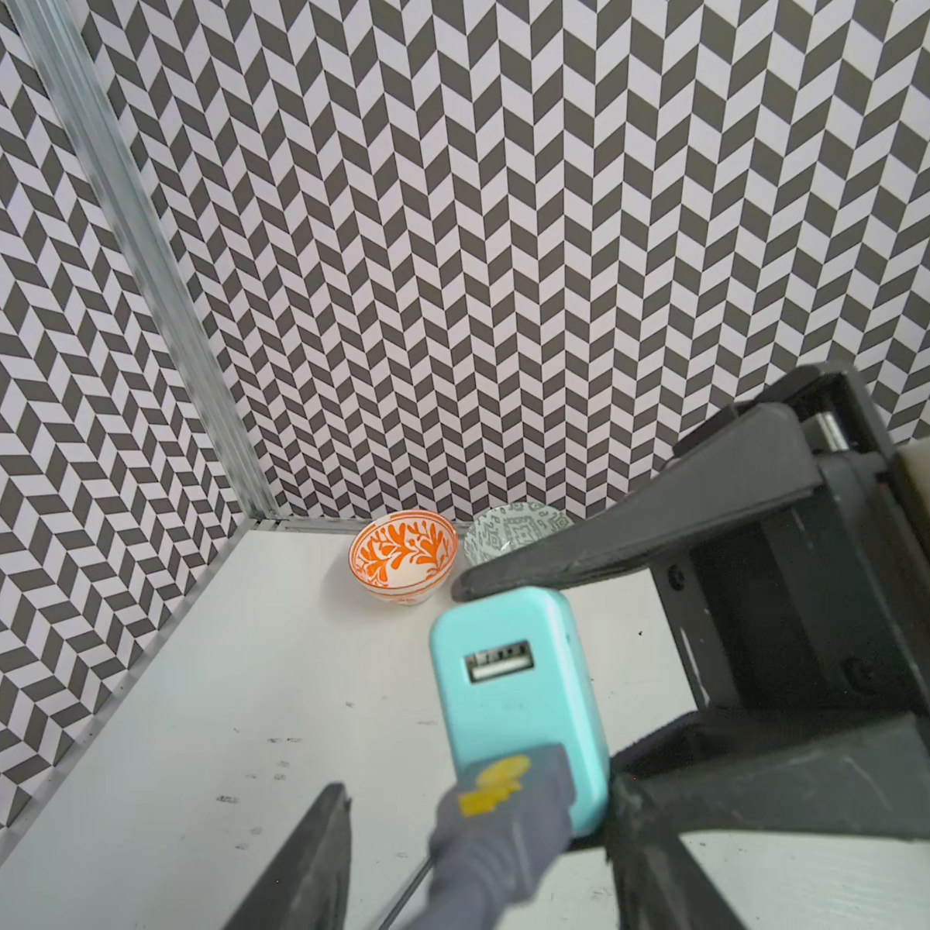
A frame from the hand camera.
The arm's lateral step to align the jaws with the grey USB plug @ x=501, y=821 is 0.6 centimeters right.
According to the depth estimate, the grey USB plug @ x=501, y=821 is 7.4 centimeters from the camera.
